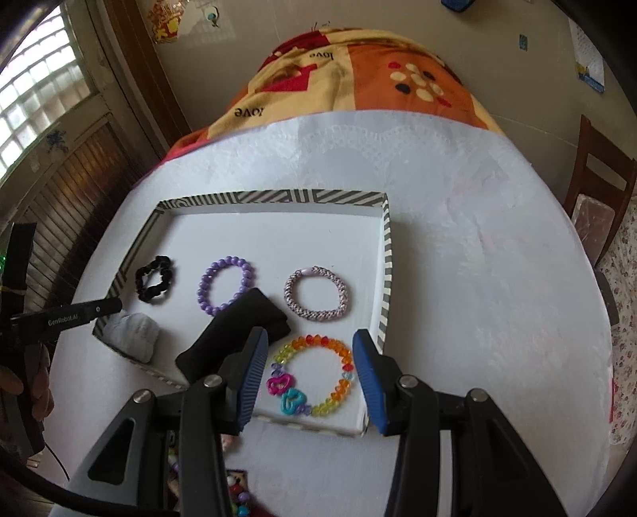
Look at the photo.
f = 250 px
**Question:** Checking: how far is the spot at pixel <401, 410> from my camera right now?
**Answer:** 6.6 cm

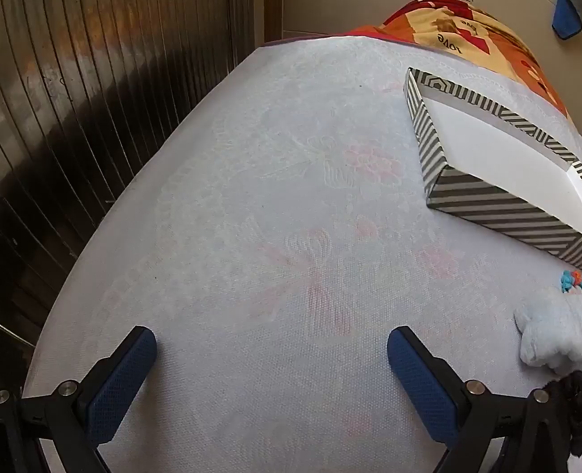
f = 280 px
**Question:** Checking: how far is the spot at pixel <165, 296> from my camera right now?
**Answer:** 12.1 cm

